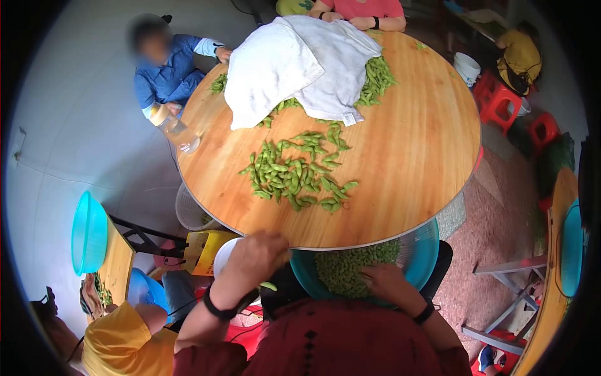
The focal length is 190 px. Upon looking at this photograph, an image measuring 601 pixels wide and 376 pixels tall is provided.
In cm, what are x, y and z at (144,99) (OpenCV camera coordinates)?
(-82.7, -45.2, 69.7)

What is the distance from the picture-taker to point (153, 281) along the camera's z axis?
21.78 inches

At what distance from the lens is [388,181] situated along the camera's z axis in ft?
1.255

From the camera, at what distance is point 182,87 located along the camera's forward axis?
2.663ft

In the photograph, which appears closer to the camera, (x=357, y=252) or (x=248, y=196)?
(x=248, y=196)

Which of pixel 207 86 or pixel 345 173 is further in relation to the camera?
pixel 207 86

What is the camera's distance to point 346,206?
1.253 feet

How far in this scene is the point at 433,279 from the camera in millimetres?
452

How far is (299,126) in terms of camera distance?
0.495m

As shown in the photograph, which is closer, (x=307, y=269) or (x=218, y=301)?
(x=218, y=301)

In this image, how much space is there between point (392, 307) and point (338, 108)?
1.501ft

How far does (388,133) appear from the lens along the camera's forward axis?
0.428 meters

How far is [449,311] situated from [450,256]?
2.404 feet

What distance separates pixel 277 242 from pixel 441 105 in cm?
58.7

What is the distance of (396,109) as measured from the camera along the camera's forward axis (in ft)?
1.486

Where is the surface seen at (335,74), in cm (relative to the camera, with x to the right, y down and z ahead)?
(8.9, -27.4, 41.8)

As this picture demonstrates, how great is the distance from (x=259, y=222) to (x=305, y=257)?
0.232 meters

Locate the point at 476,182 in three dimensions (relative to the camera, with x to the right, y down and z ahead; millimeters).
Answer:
(1300, -13, 967)

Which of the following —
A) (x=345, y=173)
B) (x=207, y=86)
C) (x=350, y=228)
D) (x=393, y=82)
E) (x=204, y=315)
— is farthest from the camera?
(x=207, y=86)

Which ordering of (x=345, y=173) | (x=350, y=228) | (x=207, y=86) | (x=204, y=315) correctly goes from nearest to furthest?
(x=204, y=315), (x=350, y=228), (x=345, y=173), (x=207, y=86)

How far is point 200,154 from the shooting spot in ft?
1.743

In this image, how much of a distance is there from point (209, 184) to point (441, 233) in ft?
4.103

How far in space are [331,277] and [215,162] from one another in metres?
0.475
